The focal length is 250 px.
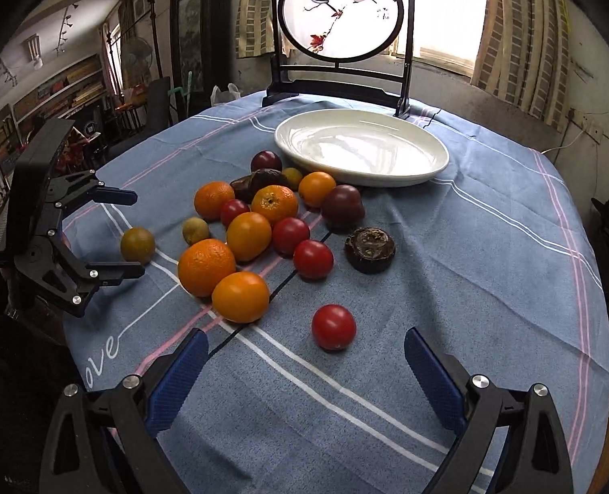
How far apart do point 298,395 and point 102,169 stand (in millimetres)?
577

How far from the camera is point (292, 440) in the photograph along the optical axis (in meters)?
0.108

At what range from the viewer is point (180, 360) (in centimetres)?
8.0

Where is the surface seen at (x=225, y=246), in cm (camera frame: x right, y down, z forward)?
(-5.9, -0.1, 17.9)

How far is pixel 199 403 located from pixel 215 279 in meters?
0.085

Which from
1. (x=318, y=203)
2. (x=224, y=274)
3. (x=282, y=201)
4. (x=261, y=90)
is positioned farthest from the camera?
(x=261, y=90)

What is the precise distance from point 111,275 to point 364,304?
203 mm

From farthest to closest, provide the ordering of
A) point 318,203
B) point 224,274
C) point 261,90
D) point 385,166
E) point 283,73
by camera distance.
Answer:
point 261,90, point 283,73, point 385,166, point 318,203, point 224,274

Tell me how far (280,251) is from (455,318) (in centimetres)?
15.4

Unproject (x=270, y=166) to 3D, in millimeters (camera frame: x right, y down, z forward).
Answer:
(-40, -96, 283)

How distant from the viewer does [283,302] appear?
0.589 ft

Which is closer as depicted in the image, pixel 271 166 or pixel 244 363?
pixel 244 363

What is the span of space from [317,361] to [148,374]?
0.350ft

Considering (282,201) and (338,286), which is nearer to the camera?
(338,286)

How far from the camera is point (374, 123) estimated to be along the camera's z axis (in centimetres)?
40.2

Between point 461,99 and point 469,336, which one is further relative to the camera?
point 461,99

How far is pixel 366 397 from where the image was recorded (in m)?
0.128

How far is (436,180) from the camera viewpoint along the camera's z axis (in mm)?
296

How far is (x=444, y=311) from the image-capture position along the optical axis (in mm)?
151

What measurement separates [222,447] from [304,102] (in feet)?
2.191

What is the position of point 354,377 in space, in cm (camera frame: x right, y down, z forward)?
(3.2, 8.2, 13.9)

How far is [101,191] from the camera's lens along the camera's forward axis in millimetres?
193

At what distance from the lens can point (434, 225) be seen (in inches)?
9.33
